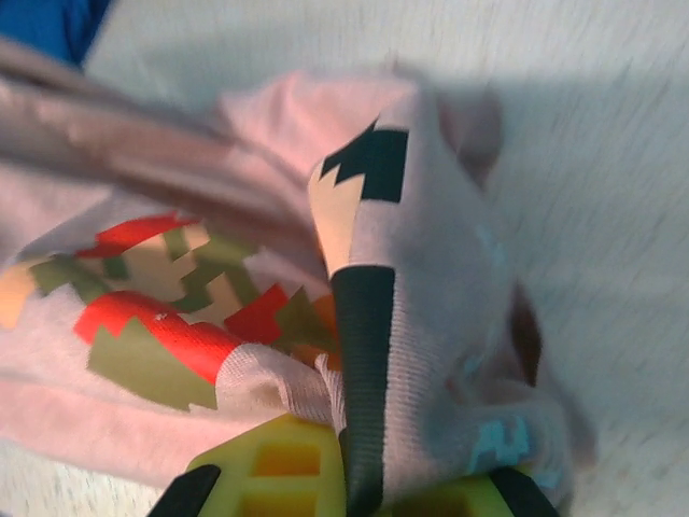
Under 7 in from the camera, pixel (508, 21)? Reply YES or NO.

NO

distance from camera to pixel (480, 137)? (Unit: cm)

Pixel (480, 137) sits about 26.0 cm away.

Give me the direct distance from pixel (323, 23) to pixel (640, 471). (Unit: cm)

The distance is about 37.6 cm.

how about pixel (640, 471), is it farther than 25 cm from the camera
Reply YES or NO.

NO

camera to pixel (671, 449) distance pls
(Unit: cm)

The depth is 17.5 cm.

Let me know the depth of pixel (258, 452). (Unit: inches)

I'd estimate 2.7 in.

